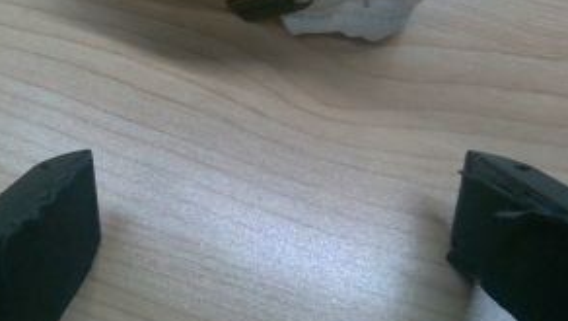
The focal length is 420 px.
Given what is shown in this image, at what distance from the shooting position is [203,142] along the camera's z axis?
0.112 metres

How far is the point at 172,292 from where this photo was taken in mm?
96

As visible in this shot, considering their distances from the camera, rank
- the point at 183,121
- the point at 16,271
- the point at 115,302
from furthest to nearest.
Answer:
the point at 183,121 → the point at 115,302 → the point at 16,271

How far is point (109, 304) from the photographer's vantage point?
9.3 cm

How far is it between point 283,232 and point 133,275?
0.037 meters

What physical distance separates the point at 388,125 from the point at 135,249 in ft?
0.243

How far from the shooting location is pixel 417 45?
13.3cm

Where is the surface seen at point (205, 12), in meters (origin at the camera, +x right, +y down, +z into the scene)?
(-0.025, -0.047, 0.132)

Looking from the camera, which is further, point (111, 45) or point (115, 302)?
point (111, 45)

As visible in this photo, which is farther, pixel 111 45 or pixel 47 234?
pixel 111 45

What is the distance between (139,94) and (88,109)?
15 millimetres

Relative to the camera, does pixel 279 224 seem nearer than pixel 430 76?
Yes

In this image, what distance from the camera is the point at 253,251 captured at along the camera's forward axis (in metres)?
0.102

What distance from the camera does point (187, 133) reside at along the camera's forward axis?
0.113 metres

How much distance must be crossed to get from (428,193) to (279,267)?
1.70 inches

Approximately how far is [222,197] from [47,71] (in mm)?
66

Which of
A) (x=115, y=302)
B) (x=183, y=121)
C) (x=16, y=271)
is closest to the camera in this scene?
(x=16, y=271)

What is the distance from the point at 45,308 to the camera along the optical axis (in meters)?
0.067

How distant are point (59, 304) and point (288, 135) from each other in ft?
0.225

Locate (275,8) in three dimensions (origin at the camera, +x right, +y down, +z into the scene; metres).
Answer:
(-0.003, -0.044, 0.122)

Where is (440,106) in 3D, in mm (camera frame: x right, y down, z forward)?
(44, -16, 124)

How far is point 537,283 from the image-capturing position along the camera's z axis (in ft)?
0.241

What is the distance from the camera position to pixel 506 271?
0.079 meters
